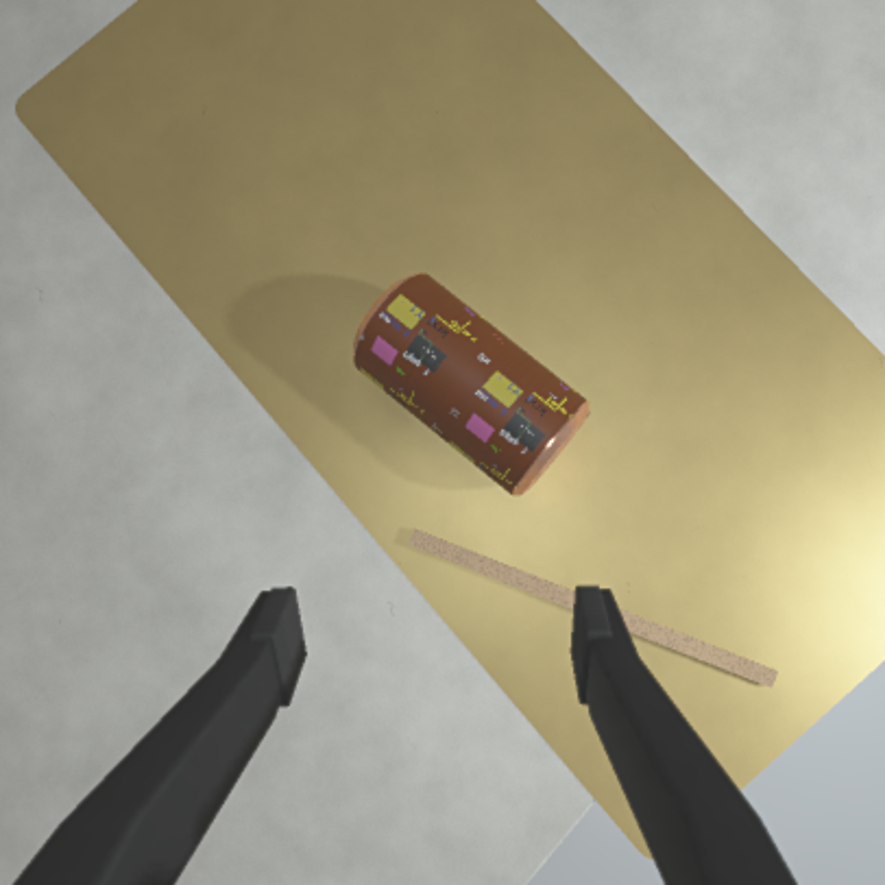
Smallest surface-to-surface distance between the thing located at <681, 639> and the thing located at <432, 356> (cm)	4
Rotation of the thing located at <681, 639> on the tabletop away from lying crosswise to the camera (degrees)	22
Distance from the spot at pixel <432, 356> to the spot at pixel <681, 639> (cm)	21
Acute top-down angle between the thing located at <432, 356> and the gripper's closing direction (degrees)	40
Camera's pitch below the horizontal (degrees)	78
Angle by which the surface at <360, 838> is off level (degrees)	0
